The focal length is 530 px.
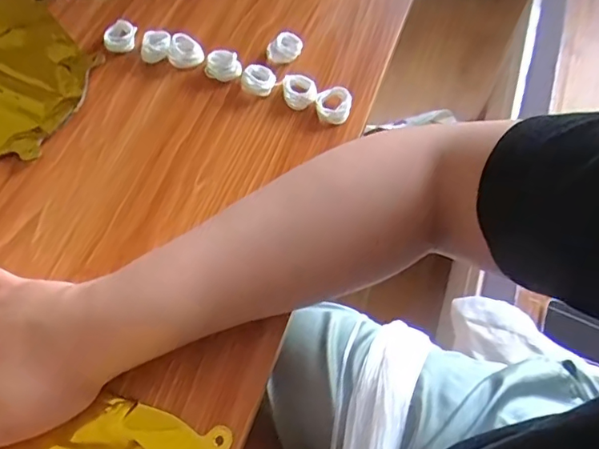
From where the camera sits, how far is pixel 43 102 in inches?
16.96

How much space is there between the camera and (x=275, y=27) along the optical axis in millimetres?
508

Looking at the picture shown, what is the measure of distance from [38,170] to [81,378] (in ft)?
0.589

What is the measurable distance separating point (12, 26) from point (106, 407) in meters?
0.366

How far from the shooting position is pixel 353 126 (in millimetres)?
438

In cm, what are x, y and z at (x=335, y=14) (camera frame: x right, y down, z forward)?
(3.4, -20.1, 51.8)

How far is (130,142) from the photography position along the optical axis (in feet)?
1.362

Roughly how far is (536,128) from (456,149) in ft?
0.150

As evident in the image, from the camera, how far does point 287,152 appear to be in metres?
0.426

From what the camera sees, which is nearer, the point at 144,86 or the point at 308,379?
the point at 144,86

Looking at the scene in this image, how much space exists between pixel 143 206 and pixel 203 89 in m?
0.123

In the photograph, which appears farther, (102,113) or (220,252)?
(102,113)

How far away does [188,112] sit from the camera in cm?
43.4

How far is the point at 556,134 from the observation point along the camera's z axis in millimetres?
310

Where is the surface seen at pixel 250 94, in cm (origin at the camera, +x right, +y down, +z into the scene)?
(-4.1, -10.8, 44.3)

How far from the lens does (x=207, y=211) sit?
391 mm

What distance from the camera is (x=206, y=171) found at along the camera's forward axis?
40.2 centimetres

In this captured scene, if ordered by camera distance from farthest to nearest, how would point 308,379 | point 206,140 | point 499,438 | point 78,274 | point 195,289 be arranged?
1. point 308,379
2. point 499,438
3. point 206,140
4. point 78,274
5. point 195,289

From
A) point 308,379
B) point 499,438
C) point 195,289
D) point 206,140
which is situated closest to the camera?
point 195,289

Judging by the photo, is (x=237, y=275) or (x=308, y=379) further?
(x=308, y=379)

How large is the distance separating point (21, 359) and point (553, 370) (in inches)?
20.55

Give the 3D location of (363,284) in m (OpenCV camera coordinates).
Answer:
(0.043, 0.040, 0.356)

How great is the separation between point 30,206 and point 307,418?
0.372 m
